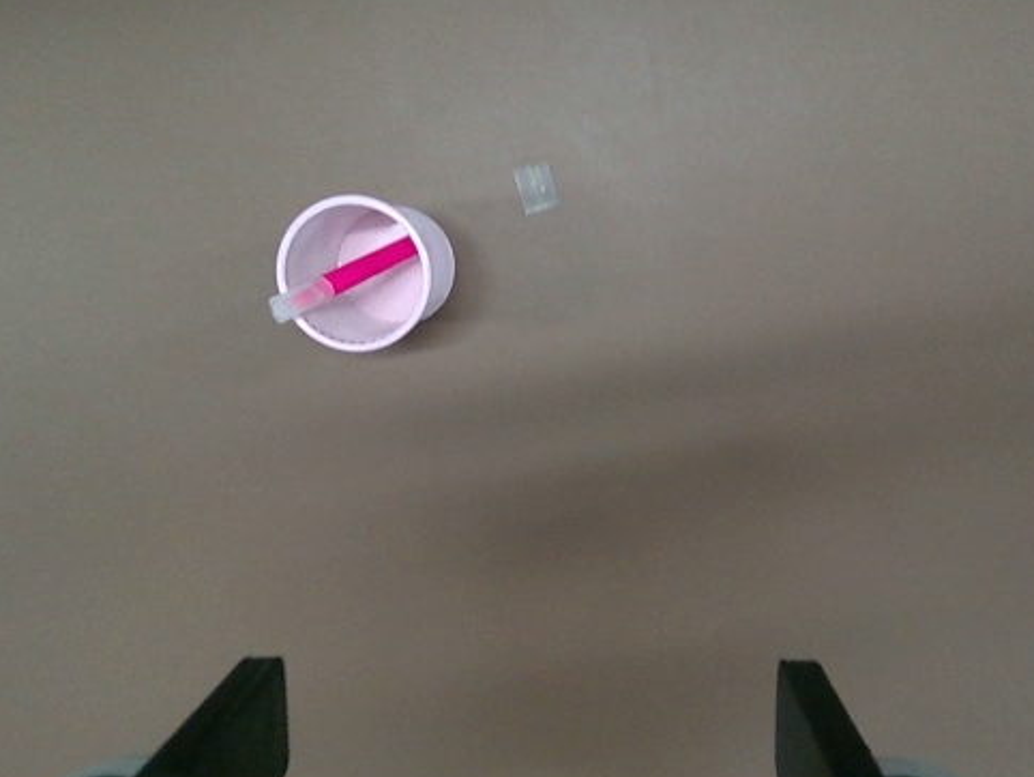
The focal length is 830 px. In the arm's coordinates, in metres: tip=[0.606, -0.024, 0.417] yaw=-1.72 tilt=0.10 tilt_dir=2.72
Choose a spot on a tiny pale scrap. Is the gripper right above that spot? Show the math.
Tiny pale scrap: at (535, 189)
Going straight down, the gripper lands at: (589, 340)
Gap right in the image: about -0.035 m
Gap up in the image: about 0.103 m
Image right, in the arm's axes = (cos(yaw), sin(yaw)) = (cos(-1.72), sin(-1.72)) = (-0.149, -0.989)
Image up, in the arm's axes = (-sin(yaw), cos(yaw)) = (0.989, -0.149)
Move = gap right * image right + gap up * image up = -0.035 * (-0.149, -0.989) + 0.103 * (0.989, -0.149) = (0.107, 0.019) m
Goal = tip + move = (0.606, -0.024) + (0.107, 0.019) = (0.713, -0.005) m
Length of the move = sqrt(0.107^2 + 0.019^2) = 0.109 m
Lined up (within 0.02 m)? 0.109 >= 0.02, so no
